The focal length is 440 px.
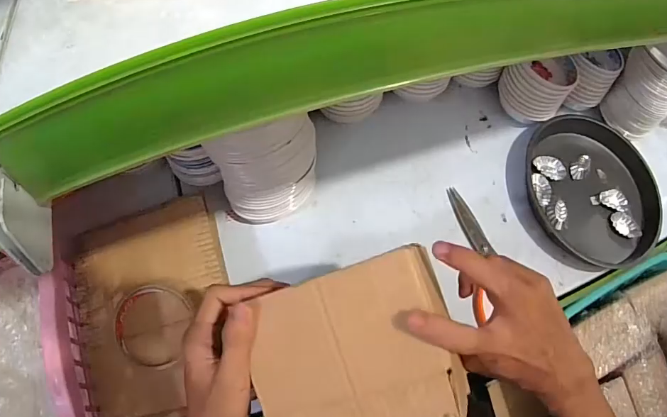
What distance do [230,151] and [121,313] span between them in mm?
188

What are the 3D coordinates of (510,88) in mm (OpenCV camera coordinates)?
(229, -157, 517)

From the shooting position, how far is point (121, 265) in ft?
1.318

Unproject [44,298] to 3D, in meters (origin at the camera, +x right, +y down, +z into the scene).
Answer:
(-0.241, 0.073, 0.299)

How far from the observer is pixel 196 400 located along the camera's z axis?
0.272 m

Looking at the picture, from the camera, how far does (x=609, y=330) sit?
1.641ft

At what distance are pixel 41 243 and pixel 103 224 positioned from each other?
1.057 ft

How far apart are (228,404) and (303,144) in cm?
24.8

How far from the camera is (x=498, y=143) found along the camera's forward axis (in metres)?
0.538

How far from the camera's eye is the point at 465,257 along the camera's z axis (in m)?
0.254

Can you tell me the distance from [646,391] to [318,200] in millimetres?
533

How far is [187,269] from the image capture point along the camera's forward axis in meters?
0.402

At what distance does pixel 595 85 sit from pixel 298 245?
0.445 meters

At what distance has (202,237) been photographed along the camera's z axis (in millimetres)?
422

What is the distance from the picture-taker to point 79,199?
1.452 ft

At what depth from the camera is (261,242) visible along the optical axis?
1.555ft

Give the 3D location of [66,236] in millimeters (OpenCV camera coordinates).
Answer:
(-293, 29, 412)
